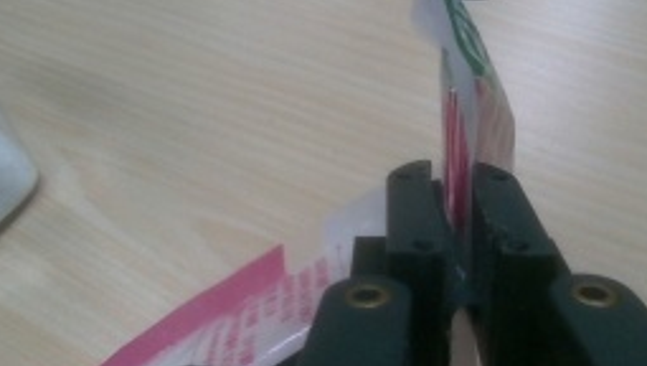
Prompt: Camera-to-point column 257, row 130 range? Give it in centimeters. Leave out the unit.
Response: 28.4

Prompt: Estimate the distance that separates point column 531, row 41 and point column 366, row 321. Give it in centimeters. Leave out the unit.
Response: 31.2

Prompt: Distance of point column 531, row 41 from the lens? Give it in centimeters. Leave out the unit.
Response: 33.1

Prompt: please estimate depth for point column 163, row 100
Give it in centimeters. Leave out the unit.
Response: 30.4

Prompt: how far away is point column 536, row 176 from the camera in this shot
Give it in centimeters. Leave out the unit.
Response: 25.4

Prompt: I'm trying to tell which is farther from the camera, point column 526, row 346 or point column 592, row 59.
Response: point column 592, row 59

